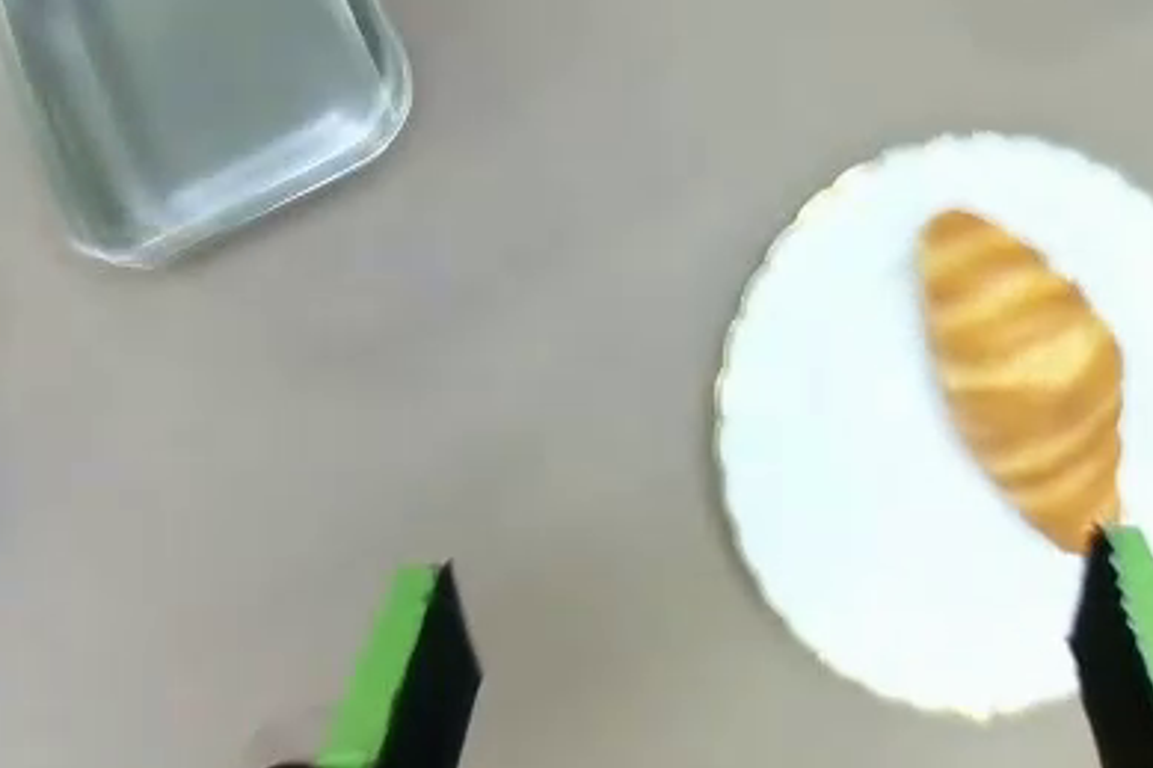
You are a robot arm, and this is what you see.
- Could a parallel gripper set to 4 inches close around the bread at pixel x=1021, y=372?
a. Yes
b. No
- a
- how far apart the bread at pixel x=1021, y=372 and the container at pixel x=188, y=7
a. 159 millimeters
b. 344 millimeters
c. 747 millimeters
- b
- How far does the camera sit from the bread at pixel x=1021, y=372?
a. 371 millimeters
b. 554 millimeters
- a
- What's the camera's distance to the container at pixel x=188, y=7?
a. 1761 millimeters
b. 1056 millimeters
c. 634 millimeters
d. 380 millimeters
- d
